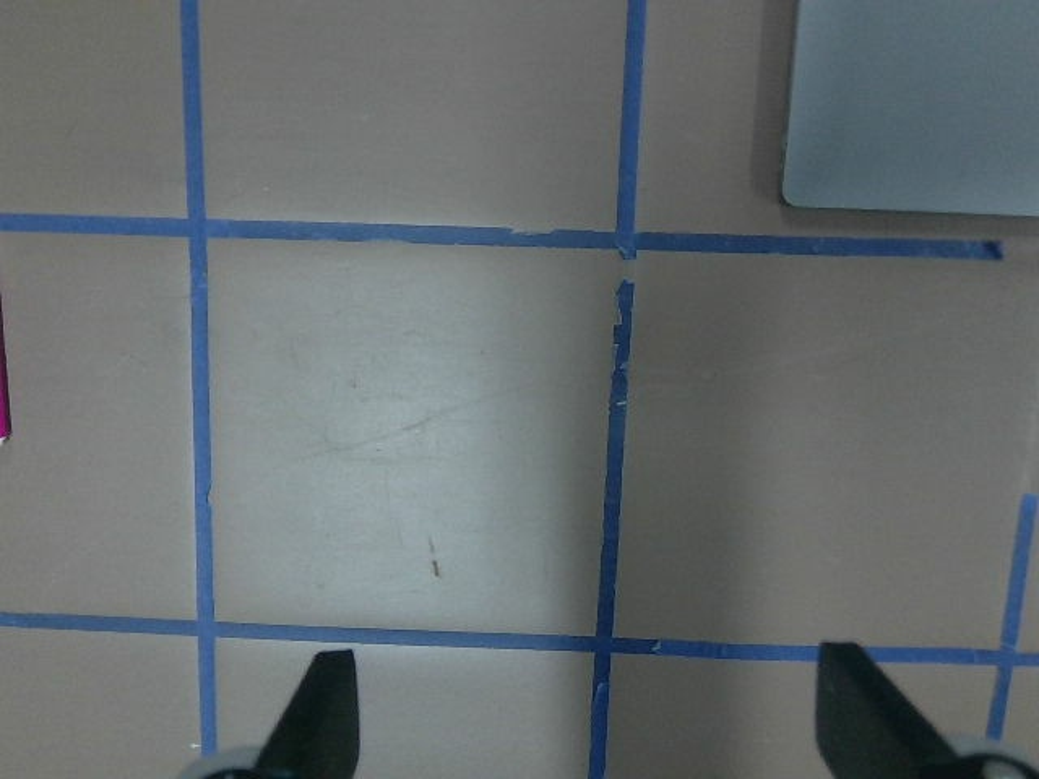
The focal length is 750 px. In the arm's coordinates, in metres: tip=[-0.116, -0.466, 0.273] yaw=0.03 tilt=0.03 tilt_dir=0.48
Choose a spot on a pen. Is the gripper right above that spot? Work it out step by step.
Pen: pixel (5, 365)
Spot straight below the gripper: (535, 443)
Error right in the image ~ -0.305 m
Error up in the image ~ 0.054 m
Image right, in the arm's axes = (cos(yaw), sin(yaw)) = (cos(0.03), sin(0.03)) = (1.000, 0.030)
Image up, in the arm's axes = (-sin(yaw), cos(yaw)) = (-0.030, 1.000)
Move = error right * image right + error up * image up = -0.305 * (1.000, 0.030) + 0.054 * (-0.030, 1.000) = (-0.307, 0.045) m
Goal = tip + move = (-0.116, -0.466) + (-0.307, 0.045) = (-0.423, -0.421) m
Length of the move = sqrt((-0.307)**2 + 0.045**2) = 0.310 m
Lined up (within 0.02 m)? 0.310 >= 0.02, so no
